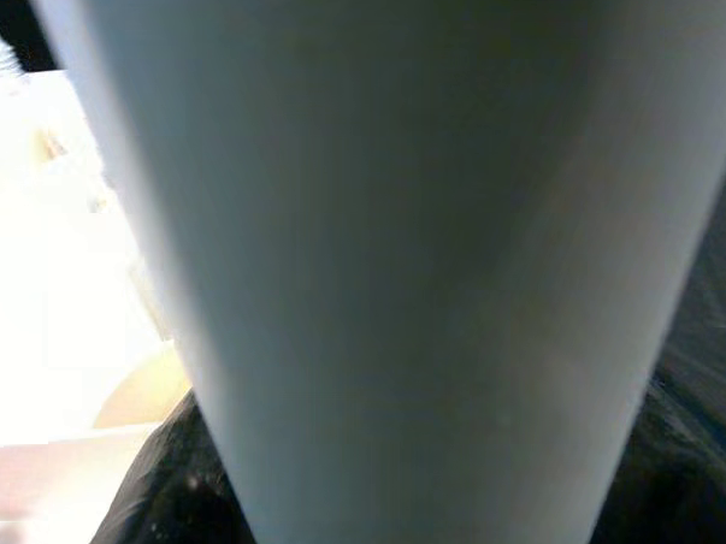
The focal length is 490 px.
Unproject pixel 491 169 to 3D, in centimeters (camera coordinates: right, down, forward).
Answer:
(1.2, -1.0, 4.6)

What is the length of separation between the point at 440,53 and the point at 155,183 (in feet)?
0.12

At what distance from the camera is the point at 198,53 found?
47mm

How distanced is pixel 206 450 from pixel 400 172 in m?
0.04

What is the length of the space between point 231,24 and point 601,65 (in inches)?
1.41

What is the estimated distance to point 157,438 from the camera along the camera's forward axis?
0.211 ft

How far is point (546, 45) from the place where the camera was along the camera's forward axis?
4.3 cm

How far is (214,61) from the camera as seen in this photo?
0.151ft

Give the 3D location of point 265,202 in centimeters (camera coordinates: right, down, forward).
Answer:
(-1.0, -0.7, 5.0)

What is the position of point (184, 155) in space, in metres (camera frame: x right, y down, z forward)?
(-0.019, -0.013, 0.052)

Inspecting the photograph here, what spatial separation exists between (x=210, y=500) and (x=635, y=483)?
0.178 feet

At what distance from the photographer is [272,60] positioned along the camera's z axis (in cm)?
4.4

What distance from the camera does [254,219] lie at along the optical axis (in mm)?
51

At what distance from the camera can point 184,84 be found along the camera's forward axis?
0.160ft

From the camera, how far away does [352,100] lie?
0.04 metres

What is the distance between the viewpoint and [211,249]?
0.06m
